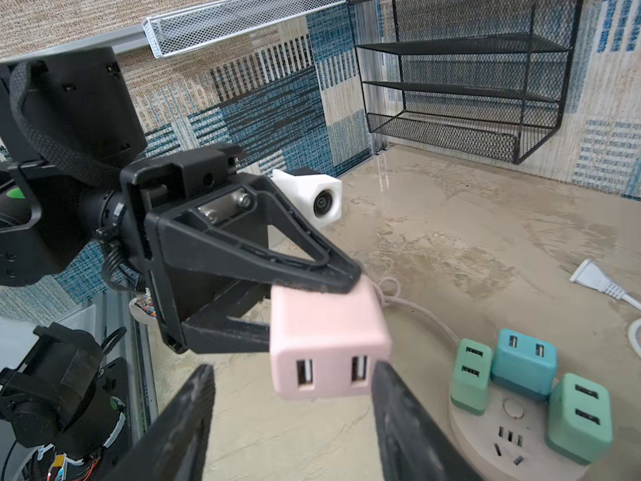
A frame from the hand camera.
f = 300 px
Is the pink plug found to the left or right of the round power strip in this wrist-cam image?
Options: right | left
left
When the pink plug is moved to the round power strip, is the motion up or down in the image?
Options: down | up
down
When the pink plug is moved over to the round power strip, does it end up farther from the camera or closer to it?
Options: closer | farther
farther
